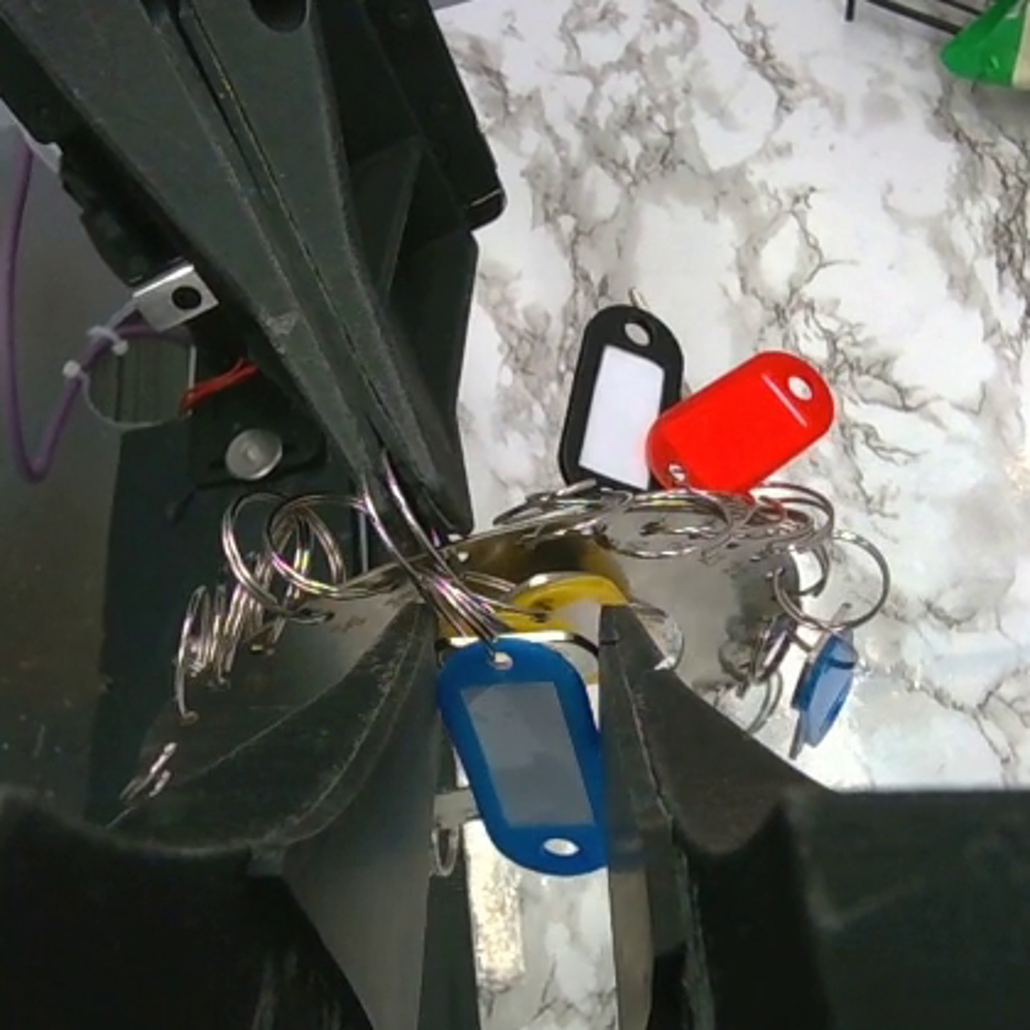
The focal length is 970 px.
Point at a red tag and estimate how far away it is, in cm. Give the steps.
Position in the image: (763, 410)
Endpoints: (712, 385), (768, 474)
Apparent size = √((768 − 712)² + (474 − 385)²) = 105 px
Real size ≈ 2.1 cm
Depth = focal length × real size / apparent size = 970 × 2.1 / 105 = 19.4 cm
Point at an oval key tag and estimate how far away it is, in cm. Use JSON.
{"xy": [513, 702], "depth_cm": 13.6}
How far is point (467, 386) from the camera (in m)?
0.486
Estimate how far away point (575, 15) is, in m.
0.618
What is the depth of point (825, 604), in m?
0.395
